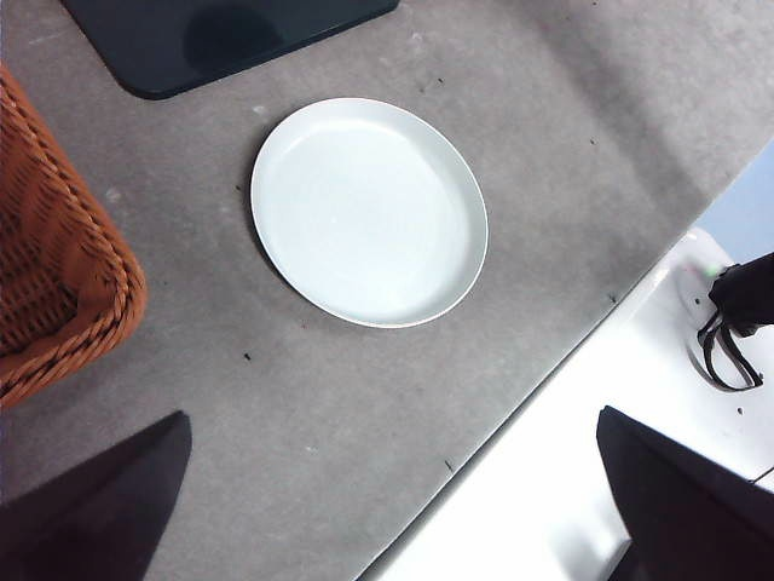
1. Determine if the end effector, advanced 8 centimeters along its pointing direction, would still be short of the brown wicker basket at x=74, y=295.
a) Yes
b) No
a
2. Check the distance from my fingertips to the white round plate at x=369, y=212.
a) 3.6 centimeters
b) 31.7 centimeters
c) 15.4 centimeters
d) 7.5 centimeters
b
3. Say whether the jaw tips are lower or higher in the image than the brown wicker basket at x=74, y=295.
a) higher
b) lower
b
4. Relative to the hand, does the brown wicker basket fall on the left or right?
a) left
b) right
a
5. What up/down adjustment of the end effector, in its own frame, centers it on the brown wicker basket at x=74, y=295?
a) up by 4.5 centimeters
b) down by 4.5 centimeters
b
